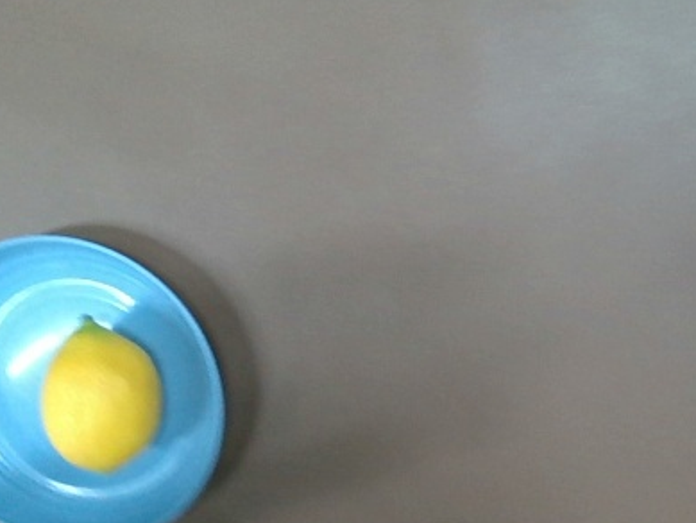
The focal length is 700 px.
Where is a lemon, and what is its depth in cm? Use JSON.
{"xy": [101, 403], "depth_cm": 37.7}
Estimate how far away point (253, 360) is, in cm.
42.7
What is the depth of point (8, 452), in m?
0.439
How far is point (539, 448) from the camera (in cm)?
43.0
